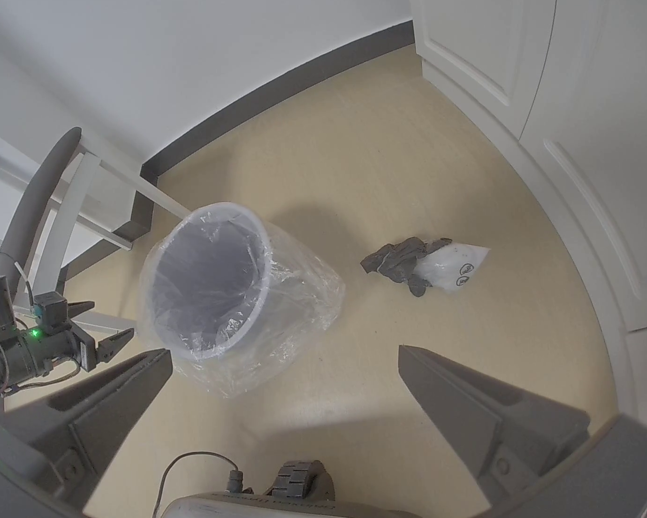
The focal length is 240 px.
Given the spot at (69, 140) and the spot at (94, 119), return the one closer to the camera. Answer in a sentence.
Answer:
Comparing how far the spot at (69, 140) and the spot at (94, 119) are from the camera, the nearer is the spot at (69, 140).
What depth does the camera see the spot at (336, 391) at? Answer in a sentence.
Answer:
From the lens, the spot at (336, 391) is about 0.439 m away.
How much distance separates the camera from the spot at (399, 241)? Tell me briefly.
Answer:
The camera depth at the spot at (399, 241) is 0.499 m.
Find the distance between the spot at (133, 28) and the camera. Answer in a sentence.
Answer:
Looking through the camera, the spot at (133, 28) is about 0.355 m away.
Check whether the distance from the camera to the spot at (396, 326) is below 0.7 m. Return a boolean.
Answer:
True
Looking at this photo, what's the depth of the spot at (450, 222)? Answer in a sentence.
Answer:
The distance between the lens and the spot at (450, 222) is 0.479 m.
